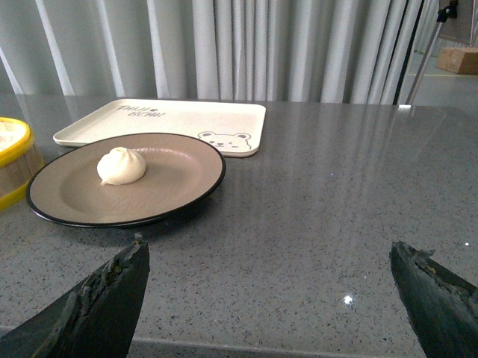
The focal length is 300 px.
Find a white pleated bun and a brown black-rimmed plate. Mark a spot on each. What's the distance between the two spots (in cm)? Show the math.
White pleated bun: pixel (121, 165), depth ≈ 36.4 cm
Brown black-rimmed plate: pixel (172, 186), depth ≈ 37.4 cm
Offset across the image ≈ 6.6 cm
Depth offset = 37.4 - 36.4 = 1.0 cm
Total distance = √(offset across the image² + depth offset²) = √(6.6² + 1.0²) = 6.7 cm
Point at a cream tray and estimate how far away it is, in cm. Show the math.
Location: (172, 119)
Opposite edges: (75, 121), (261, 131)
Apparent span = √((261 - 75)² + (131 - 121)²) = 186 px
Real span ≈ 37.9 cm
Depth = focal length × real span / apparent span = 300 × 37.9 / 186 = 61.1 cm
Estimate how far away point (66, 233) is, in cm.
33.1
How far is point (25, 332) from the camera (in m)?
0.060
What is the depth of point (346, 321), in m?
0.236
